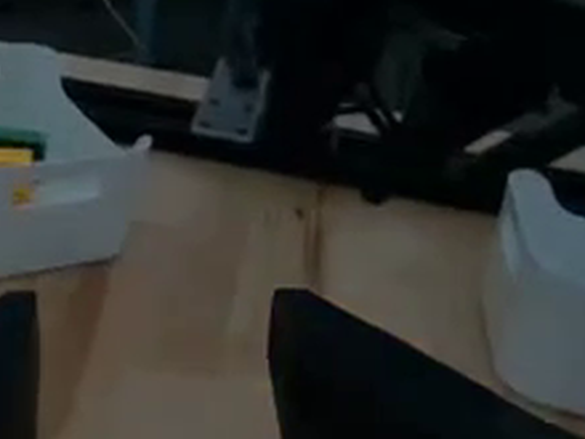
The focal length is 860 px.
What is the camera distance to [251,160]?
70.5cm

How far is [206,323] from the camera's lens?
20.10 inches

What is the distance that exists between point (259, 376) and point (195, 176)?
23.4 centimetres

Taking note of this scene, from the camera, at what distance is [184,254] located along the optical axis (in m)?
0.571

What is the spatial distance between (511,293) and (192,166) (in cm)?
27.1

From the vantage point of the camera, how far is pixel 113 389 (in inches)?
17.34

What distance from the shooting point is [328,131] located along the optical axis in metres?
0.724

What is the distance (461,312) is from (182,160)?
0.798 feet

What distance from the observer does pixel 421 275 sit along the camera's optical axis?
2.003 feet

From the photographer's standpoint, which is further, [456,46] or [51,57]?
[51,57]

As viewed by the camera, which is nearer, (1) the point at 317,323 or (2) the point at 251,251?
(1) the point at 317,323

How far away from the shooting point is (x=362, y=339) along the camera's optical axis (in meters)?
0.094

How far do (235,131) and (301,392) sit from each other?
622 mm

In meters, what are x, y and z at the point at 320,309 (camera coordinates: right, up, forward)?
(0.003, -0.010, 0.103)

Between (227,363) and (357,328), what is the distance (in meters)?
0.393

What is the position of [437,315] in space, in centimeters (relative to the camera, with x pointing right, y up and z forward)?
(8.5, -5.9, 57.2)

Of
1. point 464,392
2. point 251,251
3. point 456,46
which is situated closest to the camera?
point 464,392

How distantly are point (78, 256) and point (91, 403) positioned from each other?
122mm

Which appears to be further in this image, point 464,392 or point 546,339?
point 546,339

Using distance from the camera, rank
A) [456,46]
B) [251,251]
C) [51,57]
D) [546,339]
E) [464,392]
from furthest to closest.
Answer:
[51,57] > [251,251] > [546,339] > [456,46] > [464,392]

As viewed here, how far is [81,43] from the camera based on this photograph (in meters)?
3.091

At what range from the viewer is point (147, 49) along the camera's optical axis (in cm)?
303.0

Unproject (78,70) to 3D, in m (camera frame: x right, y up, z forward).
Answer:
(-0.210, 0.148, 0.831)
